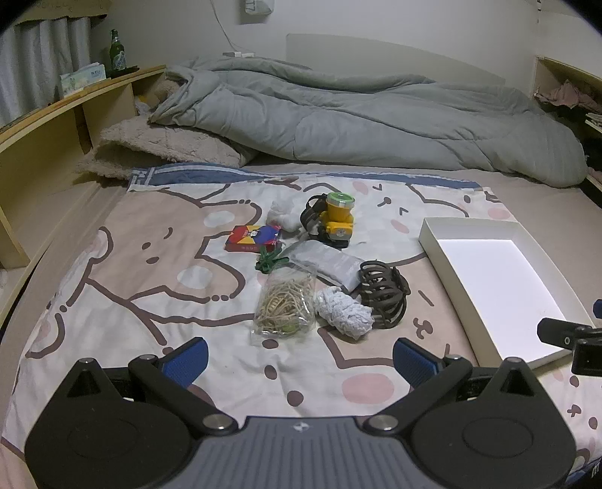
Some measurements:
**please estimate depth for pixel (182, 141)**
62 cm

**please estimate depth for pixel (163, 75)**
91 cm

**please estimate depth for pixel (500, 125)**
78 cm

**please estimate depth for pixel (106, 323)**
34 cm

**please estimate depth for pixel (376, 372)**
32 cm

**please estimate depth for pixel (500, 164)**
78 cm

